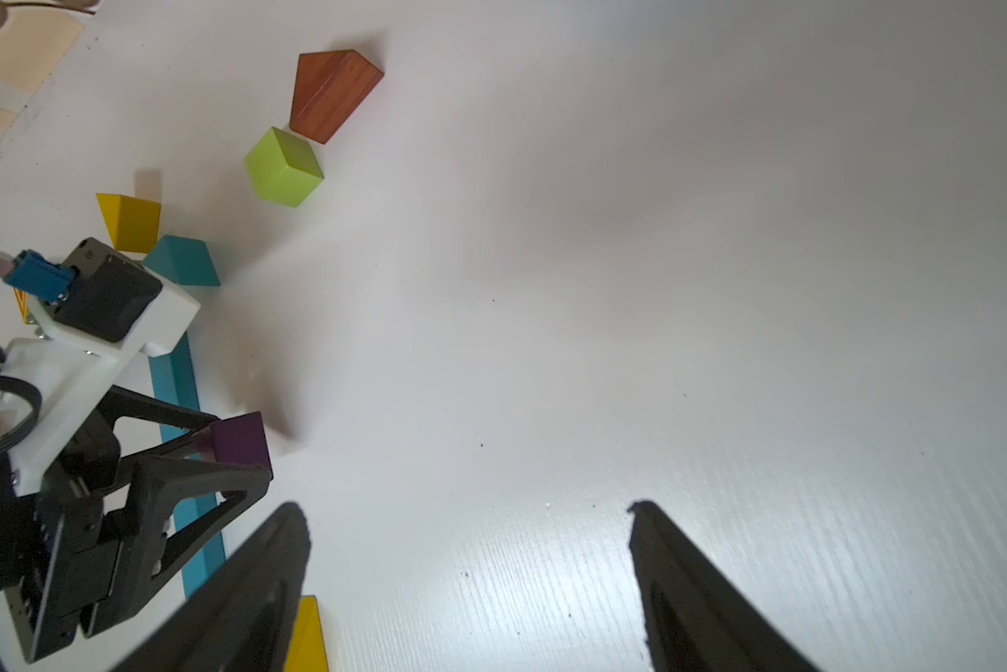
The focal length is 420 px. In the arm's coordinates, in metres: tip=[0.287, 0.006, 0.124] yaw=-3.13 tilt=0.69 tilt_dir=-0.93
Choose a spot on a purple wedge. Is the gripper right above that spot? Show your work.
Purple wedge: pixel (235, 439)
Going straight down, the gripper lands at: (570, 421)
Error right in the picture: about -0.189 m
Error up in the picture: about -0.022 m
Picture right, in the arm's axes = (cos(yaw), sin(yaw)) = (cos(-3.13), sin(-3.13)) = (-1.000, -0.012)
Picture up, in the arm's axes = (-sin(yaw), cos(yaw)) = (0.012, -1.000)
Move = error right * picture right + error up * picture up = -0.189 * (-1.000, -0.012) + (-0.022) * (0.012, -1.000) = (0.189, 0.024) m
Target = tip + move = (0.287, 0.006) + (0.189, 0.024) = (0.476, 0.030) m
Length of the move = sqrt(0.189^2 + 0.024^2) = 0.191 m
Lined up (within 0.02 m)? 0.191 >= 0.02, so no
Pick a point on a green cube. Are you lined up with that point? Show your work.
Green cube: pixel (284, 168)
Going straight down, the gripper lands at: (570, 421)
Error right in the picture: about -0.163 m
Error up in the picture: about 0.129 m
Picture right, in the arm's axes = (cos(yaw), sin(yaw)) = (cos(-3.13), sin(-3.13)) = (-1.000, -0.012)
Picture up, in the arm's axes = (-sin(yaw), cos(yaw)) = (0.012, -1.000)
Move = error right * picture right + error up * picture up = -0.163 * (-1.000, -0.012) + 0.129 * (0.012, -1.000) = (0.165, -0.127) m
Target = tip + move = (0.287, 0.006) + (0.165, -0.127) = (0.452, -0.121) m
Length of the move = sqrt(0.165^2 + (-0.127)^2) = 0.208 m
Lined up (within 0.02 m)? 0.208 >= 0.02, so no
